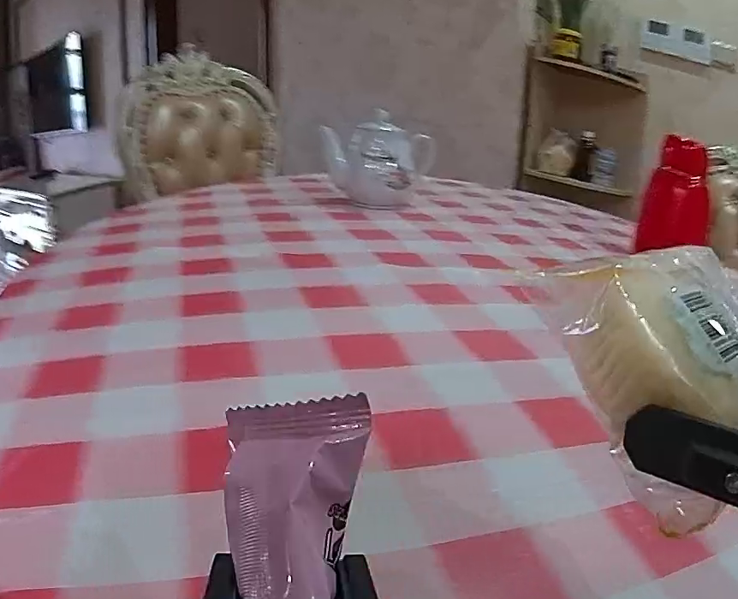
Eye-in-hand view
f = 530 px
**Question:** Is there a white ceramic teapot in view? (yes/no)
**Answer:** yes

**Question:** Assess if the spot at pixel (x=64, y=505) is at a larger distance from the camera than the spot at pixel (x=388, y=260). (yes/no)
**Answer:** no

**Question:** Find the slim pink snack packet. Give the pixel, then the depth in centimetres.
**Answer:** (x=291, y=528), 10.0 cm

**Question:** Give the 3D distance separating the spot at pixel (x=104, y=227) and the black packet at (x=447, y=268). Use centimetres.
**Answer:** not in the image

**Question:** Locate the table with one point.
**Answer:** (x=381, y=323)

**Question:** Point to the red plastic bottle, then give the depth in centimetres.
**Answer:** (x=672, y=198), 74.4 cm

